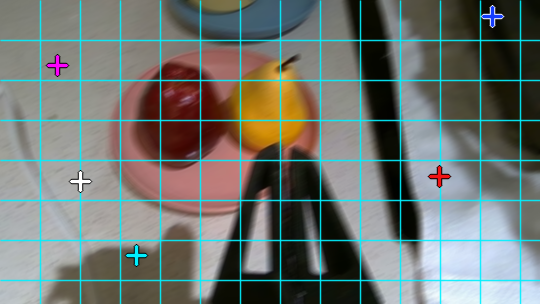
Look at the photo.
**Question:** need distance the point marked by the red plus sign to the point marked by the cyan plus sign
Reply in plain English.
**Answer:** The segment joining the point marked by the red plus sign and the point marked by the cyan plus sign has a length of 28.0 cm.

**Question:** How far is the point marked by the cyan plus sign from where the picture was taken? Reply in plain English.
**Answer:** By my estimate, the point marked by the cyan plus sign is 30.3 cm from the camera.

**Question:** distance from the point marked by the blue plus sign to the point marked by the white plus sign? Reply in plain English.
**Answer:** Measured point to point, the point marked by the blue plus sign and the point marked by the white plus sign are 42.1 cm apart.

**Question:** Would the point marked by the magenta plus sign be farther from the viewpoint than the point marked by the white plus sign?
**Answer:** yes

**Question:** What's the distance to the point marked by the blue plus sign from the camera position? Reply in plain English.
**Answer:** The estimated depth of the point marked by the blue plus sign from the camera is 38.7 cm.

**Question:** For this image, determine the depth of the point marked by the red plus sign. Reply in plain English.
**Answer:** The point marked by the red plus sign appears at a camera distance of 36.3 cm.

